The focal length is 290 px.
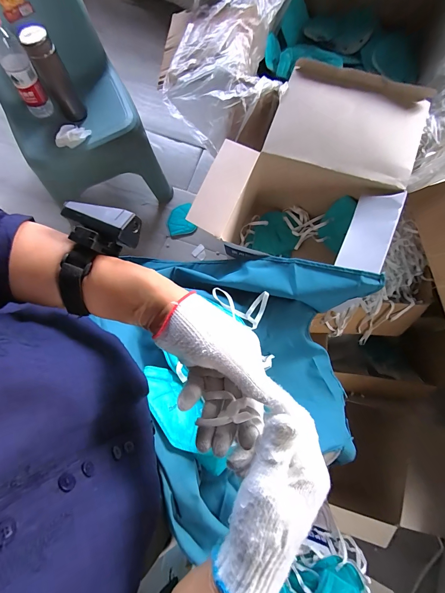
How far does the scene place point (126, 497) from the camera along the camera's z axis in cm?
25.5

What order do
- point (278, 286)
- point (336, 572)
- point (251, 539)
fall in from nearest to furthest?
point (251, 539), point (278, 286), point (336, 572)

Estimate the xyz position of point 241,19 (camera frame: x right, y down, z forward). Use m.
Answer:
(0.038, -0.542, 0.565)

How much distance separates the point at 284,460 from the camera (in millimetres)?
225

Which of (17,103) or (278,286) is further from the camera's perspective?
(17,103)

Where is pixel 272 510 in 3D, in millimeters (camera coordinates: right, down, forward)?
(37, 159, 214)

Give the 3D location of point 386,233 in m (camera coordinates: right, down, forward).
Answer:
(0.269, -0.104, 0.475)

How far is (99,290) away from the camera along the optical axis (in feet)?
0.86

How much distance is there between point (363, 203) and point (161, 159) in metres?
0.84

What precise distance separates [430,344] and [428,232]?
0.43 meters

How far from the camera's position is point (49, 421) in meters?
0.20

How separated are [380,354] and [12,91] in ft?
4.04

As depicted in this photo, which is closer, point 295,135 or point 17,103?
point 295,135

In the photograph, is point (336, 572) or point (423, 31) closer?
point (336, 572)

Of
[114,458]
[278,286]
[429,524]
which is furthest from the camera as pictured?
[429,524]

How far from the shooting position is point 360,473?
78.6 centimetres

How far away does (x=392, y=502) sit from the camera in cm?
71.8

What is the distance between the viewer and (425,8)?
0.72 meters

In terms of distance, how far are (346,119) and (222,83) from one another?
0.780ft

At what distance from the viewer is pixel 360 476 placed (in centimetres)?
78.1

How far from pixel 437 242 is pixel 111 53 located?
1.31 m

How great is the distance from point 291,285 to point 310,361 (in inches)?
6.91

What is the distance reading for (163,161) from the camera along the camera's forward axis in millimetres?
1102
